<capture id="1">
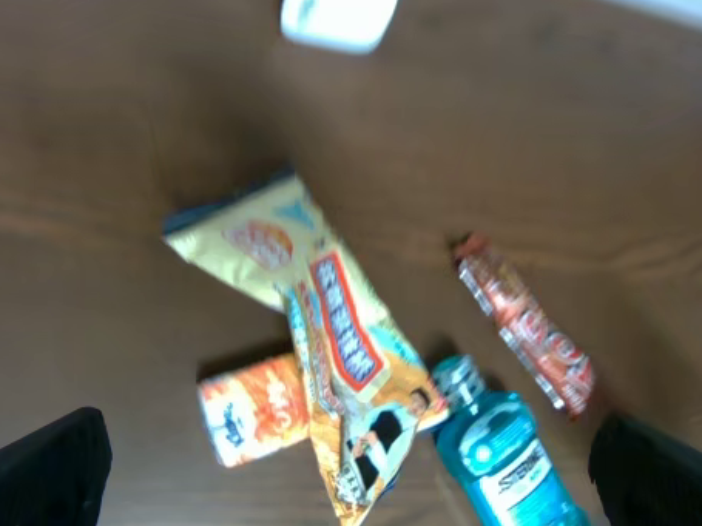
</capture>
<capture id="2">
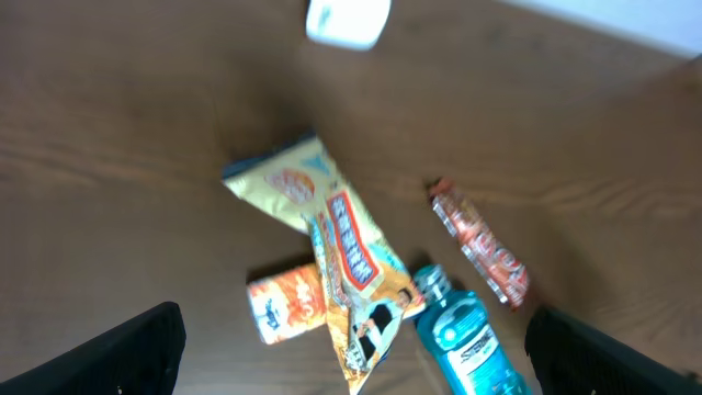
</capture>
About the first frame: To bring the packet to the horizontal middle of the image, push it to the left.
